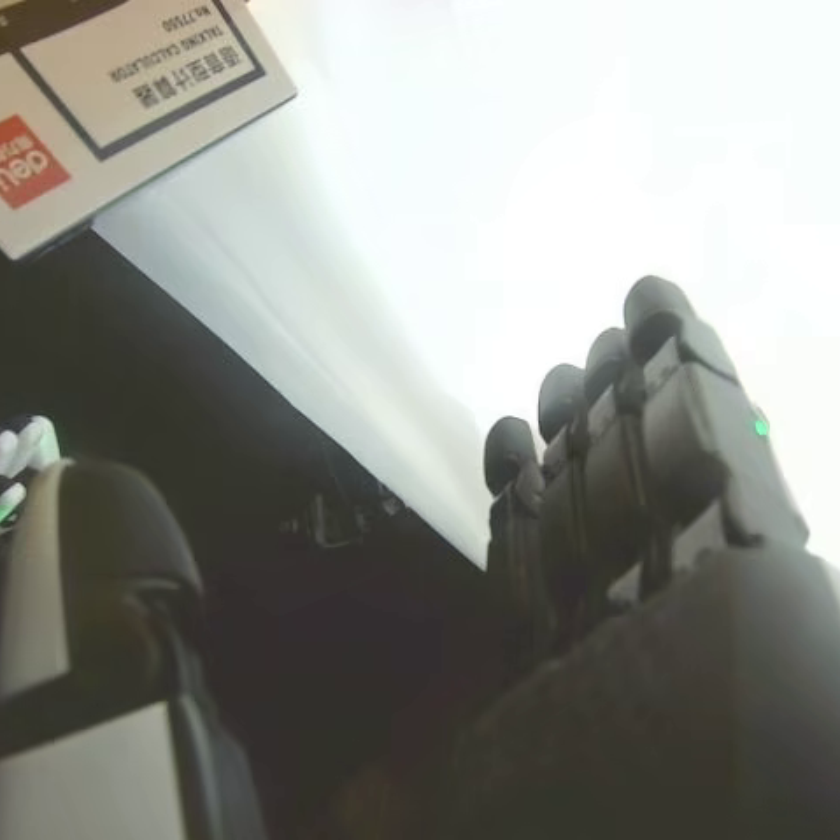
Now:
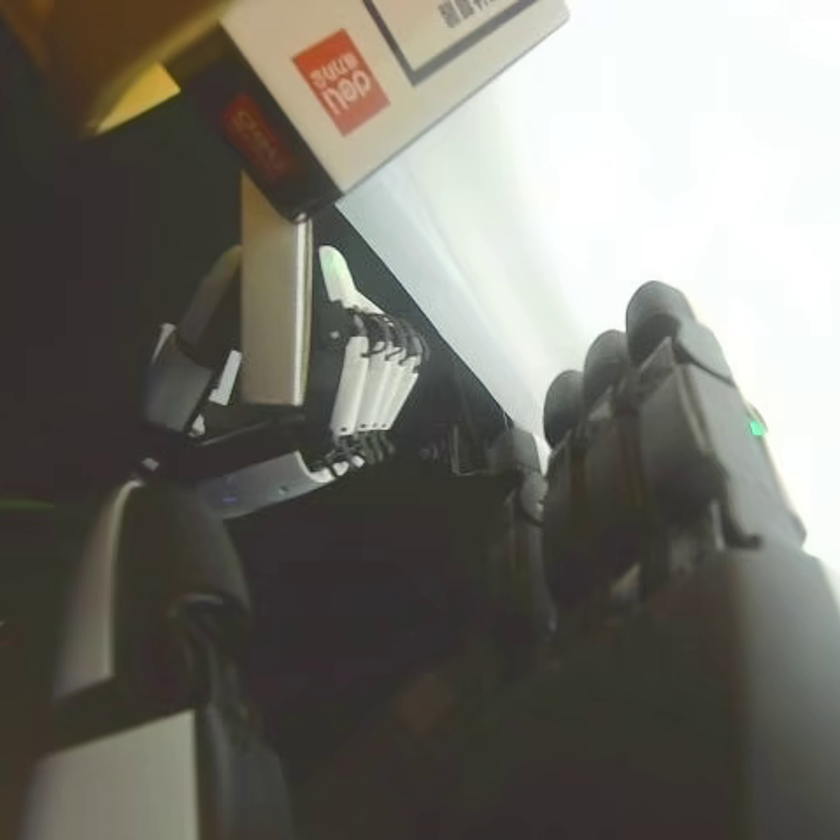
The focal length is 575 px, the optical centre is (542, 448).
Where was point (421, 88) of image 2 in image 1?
[111, 162]
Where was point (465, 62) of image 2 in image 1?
[167, 137]
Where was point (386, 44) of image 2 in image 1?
[69, 126]
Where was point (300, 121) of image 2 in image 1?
out of view
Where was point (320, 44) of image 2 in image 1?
out of view
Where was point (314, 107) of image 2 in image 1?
out of view
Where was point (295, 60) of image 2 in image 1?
out of view
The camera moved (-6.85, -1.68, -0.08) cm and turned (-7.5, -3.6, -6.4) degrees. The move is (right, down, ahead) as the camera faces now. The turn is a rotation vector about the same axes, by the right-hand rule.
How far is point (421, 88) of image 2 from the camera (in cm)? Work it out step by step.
Match in image 1: (111, 162)
Lens distortion: small
Without the rotation = (111, 162) rotated by (7.5, 3.6, 6.4) degrees = (172, 29)
Disparity in x = 172 − 421 = -249 px
Pixels from centre = 172 − 542 = -370 px
Depth = (focal length × move right − pixels from centre × move ahead) / disparity = (575 × (-6.85) − (-370) × (-0.08)) / (-249) = (-3938.75 − 29.6) / (-249) = -3968.35 / (-249) = 15.9 cm
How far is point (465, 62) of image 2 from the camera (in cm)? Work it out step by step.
Match in image 1: (167, 137)
Lens distortion: small
Without the rotation = (167, 137) rotated by (7.5, 3.6, 6.4) degrees = (229, 5)
Disparity in x = 229 − 465 = -236 px
Pixels from centre = 229 − 542 = -313 px
Depth = (focal length × move right − pixels from centre × move ahead) / disparity = (575 × (-6.85) − (-313) × (-0.08)) / (-236) = (-3938.75 − 25.04) / (-236) = -3963.79 / (-236) = 16.8 cm
